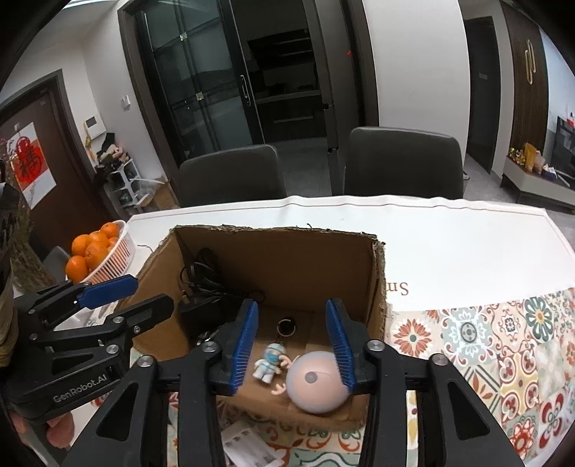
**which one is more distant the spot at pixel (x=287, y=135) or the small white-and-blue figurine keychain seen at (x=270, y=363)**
the spot at pixel (x=287, y=135)

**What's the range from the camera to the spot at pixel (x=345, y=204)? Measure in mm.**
approx. 474 millimetres

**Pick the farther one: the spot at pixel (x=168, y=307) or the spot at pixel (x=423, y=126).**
the spot at pixel (x=423, y=126)

